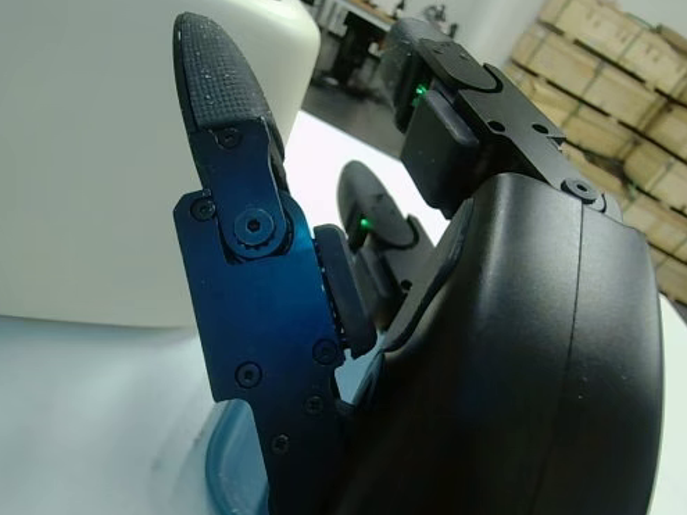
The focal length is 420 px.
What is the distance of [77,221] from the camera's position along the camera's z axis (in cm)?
18.9

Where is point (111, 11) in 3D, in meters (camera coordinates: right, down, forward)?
(-0.074, -0.079, 0.139)

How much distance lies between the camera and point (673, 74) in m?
2.612

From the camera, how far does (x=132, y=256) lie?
0.207 m

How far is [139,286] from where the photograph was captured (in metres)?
0.221

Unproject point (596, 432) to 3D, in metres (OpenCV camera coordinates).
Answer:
(0.033, 0.023, 0.051)

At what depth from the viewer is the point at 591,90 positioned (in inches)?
111.31

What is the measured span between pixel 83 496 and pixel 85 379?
0.059 meters

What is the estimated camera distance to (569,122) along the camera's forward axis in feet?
9.796

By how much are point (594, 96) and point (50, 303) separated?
3435 mm

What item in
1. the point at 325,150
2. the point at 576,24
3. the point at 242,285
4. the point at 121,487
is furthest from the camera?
the point at 576,24

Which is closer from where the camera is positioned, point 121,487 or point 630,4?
point 121,487

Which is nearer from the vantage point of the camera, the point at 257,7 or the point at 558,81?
the point at 257,7

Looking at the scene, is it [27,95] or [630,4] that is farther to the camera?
[630,4]

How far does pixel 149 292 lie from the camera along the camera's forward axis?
8.84 inches

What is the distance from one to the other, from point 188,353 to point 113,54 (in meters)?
0.165

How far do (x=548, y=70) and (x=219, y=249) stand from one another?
338.0 centimetres

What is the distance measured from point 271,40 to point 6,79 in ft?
0.297

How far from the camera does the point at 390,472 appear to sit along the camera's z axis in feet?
0.178

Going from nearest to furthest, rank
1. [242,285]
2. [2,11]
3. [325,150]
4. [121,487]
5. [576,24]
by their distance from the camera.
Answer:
[242,285], [2,11], [121,487], [325,150], [576,24]

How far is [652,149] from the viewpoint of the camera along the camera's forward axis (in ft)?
9.167

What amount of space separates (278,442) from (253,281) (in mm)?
27

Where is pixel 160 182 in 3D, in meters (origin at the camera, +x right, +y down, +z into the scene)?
(-0.078, -0.032, 0.183)
